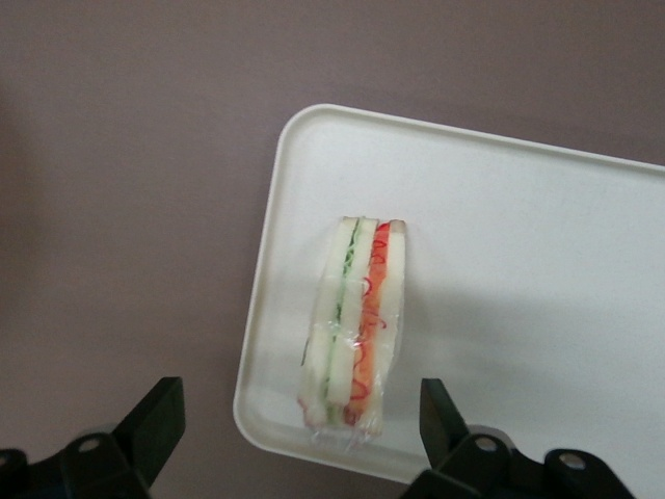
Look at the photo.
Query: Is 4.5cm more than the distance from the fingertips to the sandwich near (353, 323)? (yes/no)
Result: No.
